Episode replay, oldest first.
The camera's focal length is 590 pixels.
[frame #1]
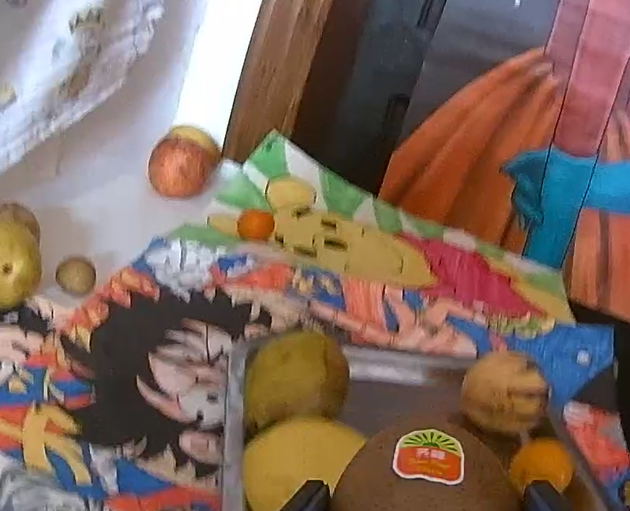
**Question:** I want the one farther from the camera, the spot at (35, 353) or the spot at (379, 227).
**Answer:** spot at (379, 227)

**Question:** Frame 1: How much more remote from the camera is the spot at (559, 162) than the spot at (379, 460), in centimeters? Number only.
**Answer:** 67.0

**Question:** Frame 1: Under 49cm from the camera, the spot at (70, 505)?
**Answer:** Yes.

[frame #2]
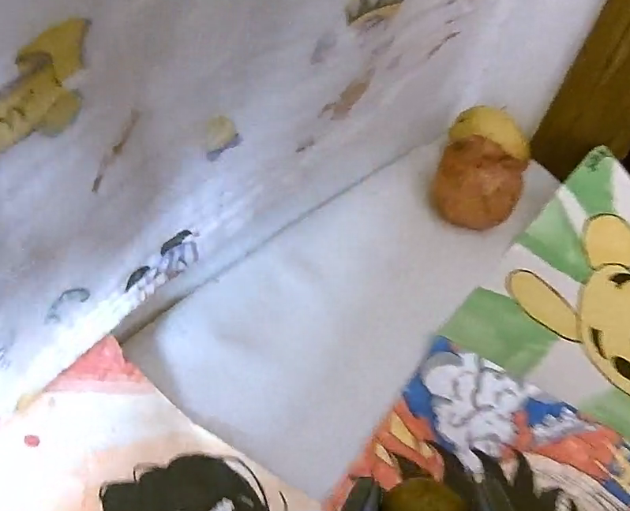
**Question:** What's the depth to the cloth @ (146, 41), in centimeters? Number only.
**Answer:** 14.6

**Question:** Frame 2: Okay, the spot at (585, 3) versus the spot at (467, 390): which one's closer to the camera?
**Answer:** spot at (467, 390)

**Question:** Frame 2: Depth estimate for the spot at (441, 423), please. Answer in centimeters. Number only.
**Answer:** 28.3

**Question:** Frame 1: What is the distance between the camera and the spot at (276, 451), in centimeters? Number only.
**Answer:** 21.8

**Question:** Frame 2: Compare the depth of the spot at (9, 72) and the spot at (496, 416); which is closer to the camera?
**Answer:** spot at (9, 72)

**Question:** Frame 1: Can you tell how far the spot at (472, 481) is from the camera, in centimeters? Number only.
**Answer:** 12.0

